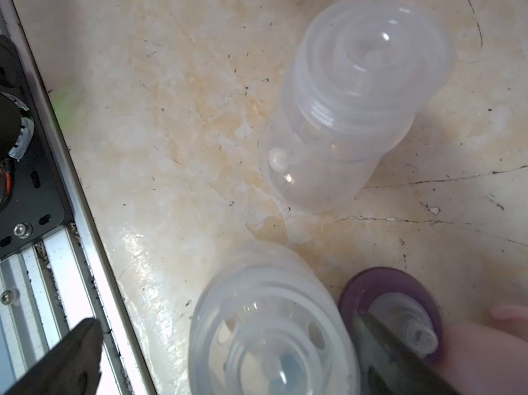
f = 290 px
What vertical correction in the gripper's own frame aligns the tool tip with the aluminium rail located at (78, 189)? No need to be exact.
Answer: down 4 cm
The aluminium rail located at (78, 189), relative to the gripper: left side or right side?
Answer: left
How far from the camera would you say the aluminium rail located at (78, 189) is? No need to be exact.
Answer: 25 cm
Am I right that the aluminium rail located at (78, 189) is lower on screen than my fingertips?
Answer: no
